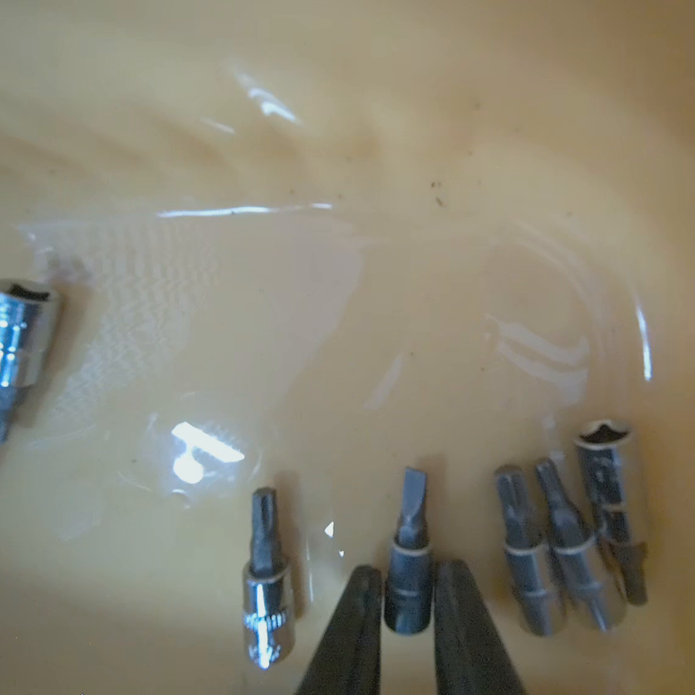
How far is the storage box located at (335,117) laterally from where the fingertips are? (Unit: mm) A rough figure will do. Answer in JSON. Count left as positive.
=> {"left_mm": 11}
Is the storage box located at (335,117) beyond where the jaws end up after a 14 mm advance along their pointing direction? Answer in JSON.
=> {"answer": true}
